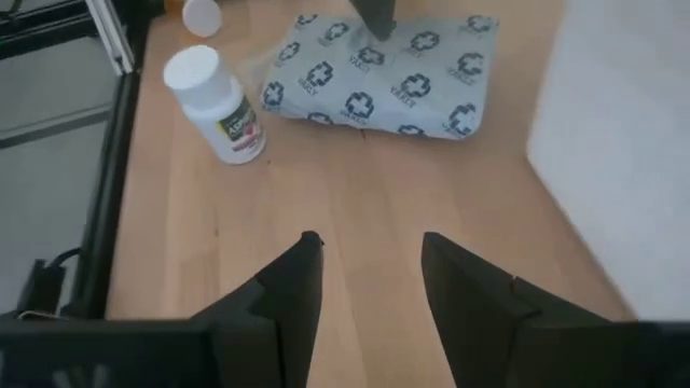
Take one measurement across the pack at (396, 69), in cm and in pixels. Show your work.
Physical span ~ 18.8 cm
Edges: (275, 55), (489, 80)
Span in the image = sqrt((489 - 275)**2 + (80 - 55)**2) = 215 px
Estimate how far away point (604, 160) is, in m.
0.188
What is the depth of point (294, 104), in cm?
29.5
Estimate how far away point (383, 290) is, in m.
0.237
